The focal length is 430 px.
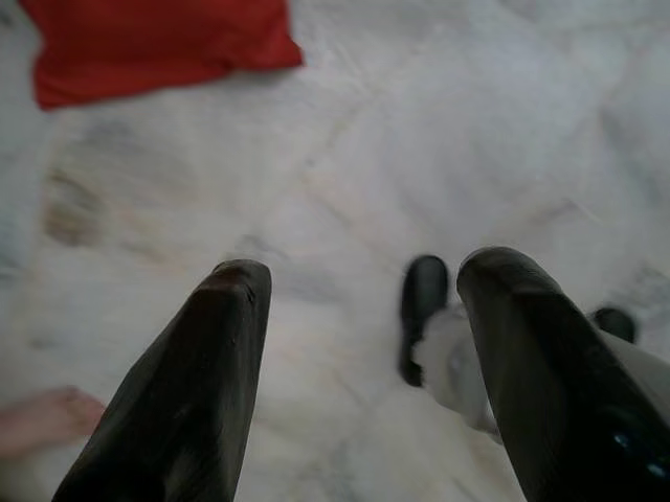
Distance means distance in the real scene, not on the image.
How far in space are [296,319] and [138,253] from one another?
0.253 meters

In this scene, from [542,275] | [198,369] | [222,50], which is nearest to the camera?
[198,369]

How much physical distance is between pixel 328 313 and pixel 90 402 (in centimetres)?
42.5

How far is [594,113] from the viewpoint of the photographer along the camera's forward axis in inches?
23.32

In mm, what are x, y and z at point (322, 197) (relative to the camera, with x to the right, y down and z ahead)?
(-20, -77, 610)

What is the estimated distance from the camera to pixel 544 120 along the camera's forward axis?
0.594m

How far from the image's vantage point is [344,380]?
63.4 centimetres

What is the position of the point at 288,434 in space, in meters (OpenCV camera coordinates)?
(-0.073, 0.278, 0.642)

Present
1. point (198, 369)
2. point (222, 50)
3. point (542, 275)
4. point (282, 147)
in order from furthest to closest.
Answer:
point (282, 147) → point (222, 50) → point (542, 275) → point (198, 369)

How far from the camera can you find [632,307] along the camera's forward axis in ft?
2.024

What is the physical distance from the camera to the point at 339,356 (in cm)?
63.1

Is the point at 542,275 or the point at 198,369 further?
the point at 542,275

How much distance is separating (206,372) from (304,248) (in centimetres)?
56.0

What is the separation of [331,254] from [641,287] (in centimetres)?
45.5

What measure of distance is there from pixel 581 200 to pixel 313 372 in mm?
463

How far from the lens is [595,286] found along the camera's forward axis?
2.019 feet

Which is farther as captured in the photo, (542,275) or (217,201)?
(217,201)

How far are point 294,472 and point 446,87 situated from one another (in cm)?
61.1

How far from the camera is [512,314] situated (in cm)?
7.6

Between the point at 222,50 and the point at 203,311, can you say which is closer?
the point at 203,311

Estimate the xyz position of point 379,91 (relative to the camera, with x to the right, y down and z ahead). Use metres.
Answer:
(0.060, -0.224, 0.593)

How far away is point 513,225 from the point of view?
24.01 inches

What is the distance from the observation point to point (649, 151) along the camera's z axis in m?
0.596
